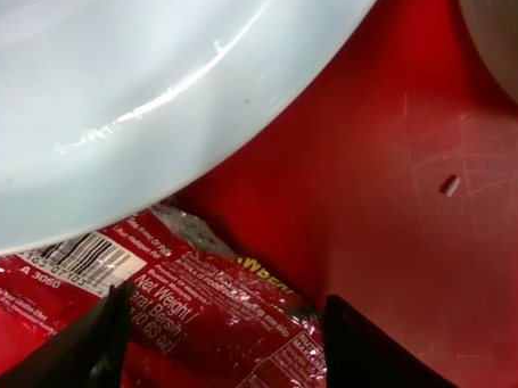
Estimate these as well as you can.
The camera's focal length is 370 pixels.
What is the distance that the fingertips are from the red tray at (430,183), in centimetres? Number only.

6.2

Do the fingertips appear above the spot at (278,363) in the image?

yes

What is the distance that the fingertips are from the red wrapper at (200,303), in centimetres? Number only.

0.8

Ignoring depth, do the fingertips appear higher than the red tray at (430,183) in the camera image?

no

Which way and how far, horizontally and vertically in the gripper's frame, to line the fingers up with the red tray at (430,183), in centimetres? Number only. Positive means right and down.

5.2, -3.2

